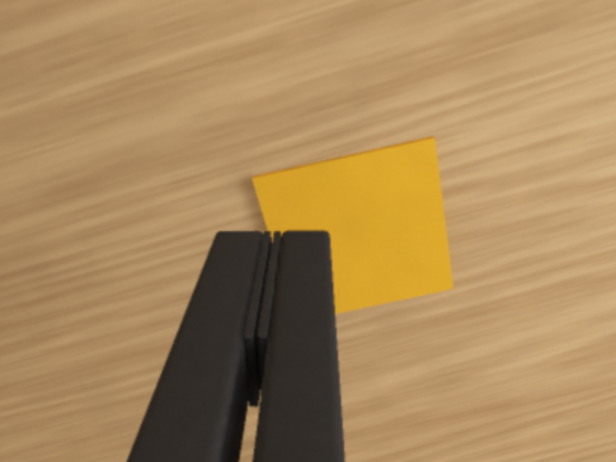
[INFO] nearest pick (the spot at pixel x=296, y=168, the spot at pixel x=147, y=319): spot at pixel x=296, y=168
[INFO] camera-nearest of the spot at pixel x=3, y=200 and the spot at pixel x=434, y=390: spot at pixel x=3, y=200
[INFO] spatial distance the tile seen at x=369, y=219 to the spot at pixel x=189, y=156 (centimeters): 6.3
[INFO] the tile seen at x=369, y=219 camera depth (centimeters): 15.3
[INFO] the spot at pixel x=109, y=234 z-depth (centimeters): 15.6
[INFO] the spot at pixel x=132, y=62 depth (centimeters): 12.8
